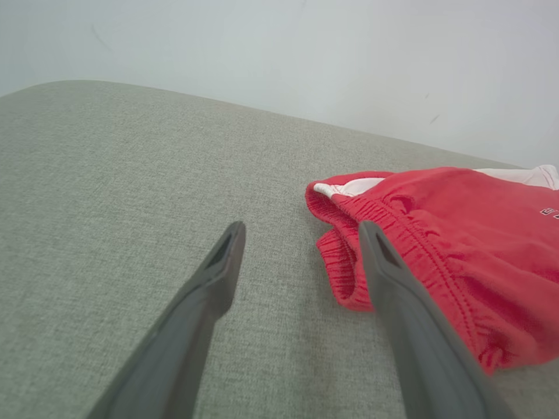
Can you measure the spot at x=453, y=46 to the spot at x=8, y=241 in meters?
0.597 meters

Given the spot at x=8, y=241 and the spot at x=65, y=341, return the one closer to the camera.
The spot at x=65, y=341

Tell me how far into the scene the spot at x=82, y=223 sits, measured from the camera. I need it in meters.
0.178 meters

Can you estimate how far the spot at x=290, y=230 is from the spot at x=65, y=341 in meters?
0.132 meters

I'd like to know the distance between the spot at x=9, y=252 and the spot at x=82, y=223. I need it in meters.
0.038 meters

